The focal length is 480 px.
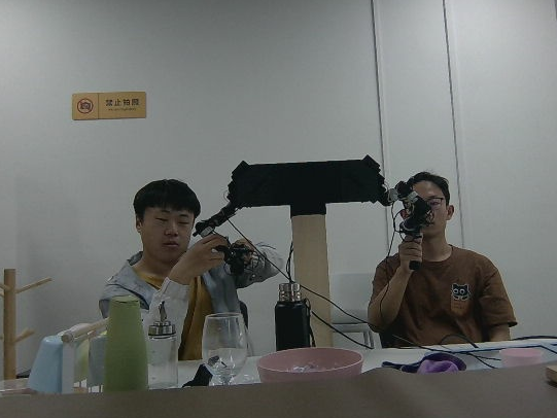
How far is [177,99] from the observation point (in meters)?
2.695

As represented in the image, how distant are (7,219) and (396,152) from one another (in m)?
2.147

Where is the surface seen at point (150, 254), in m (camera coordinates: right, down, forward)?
(-0.414, 0.149, 1.569)

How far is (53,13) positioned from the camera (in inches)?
107.43

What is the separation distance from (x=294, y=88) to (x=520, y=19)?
140.2 centimetres

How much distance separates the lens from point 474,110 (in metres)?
2.716

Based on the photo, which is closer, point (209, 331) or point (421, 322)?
point (209, 331)

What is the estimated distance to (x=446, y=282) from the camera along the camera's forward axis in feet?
5.710

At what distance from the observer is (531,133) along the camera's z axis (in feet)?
8.905

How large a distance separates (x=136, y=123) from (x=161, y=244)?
4.404 feet

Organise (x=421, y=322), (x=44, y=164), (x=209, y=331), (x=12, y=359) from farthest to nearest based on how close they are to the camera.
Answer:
(x=44, y=164) > (x=421, y=322) > (x=12, y=359) > (x=209, y=331)

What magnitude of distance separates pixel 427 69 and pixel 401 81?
0.176m

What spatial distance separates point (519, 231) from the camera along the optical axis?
2.665 m

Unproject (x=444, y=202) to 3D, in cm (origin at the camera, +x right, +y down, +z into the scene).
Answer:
(61.8, -2.5, 176.6)

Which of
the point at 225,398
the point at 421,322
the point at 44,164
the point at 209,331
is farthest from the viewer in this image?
the point at 44,164

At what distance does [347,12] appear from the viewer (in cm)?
277.5

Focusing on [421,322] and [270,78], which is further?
[270,78]

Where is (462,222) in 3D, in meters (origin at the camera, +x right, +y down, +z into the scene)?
(1.035, 0.078, 2.658)

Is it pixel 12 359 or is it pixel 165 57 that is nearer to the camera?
pixel 12 359

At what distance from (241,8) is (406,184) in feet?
6.068

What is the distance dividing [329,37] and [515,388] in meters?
2.475

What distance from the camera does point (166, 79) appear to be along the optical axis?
2.704m

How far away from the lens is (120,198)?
2628 millimetres
